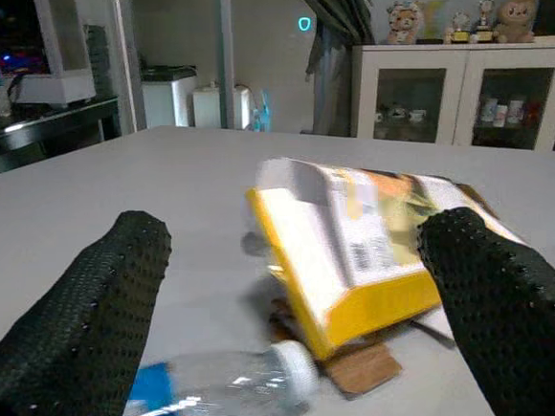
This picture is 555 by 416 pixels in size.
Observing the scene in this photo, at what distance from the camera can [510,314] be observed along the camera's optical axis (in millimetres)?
70

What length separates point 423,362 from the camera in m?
0.224

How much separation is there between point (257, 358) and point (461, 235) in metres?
0.131

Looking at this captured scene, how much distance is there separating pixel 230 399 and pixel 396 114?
4.469 ft

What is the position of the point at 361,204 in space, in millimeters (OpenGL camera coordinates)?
(49, 2, -226)

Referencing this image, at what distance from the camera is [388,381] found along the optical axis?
0.212m

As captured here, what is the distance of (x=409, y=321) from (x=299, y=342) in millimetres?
82

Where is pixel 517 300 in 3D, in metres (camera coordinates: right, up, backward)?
(0.042, -0.016, -0.069)

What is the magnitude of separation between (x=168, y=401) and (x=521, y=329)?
132 millimetres

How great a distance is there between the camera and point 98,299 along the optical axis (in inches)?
2.47

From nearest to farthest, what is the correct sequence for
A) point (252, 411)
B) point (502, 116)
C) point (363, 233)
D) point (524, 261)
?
point (524, 261) → point (252, 411) → point (363, 233) → point (502, 116)

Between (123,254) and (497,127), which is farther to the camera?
(497,127)

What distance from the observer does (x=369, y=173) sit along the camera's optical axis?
24.4 cm

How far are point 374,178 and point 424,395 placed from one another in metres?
0.122

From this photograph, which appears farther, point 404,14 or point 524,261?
point 404,14

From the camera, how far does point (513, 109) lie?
134.5 cm

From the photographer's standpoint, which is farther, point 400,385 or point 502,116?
point 502,116

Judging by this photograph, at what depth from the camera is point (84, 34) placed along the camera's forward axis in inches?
50.65

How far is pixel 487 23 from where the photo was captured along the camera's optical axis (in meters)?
1.463

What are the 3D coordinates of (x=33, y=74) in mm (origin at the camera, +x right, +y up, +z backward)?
(-782, 430, -1199)

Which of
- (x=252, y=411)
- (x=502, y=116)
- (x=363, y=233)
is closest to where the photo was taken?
(x=252, y=411)

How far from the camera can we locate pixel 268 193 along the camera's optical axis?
8.88 inches
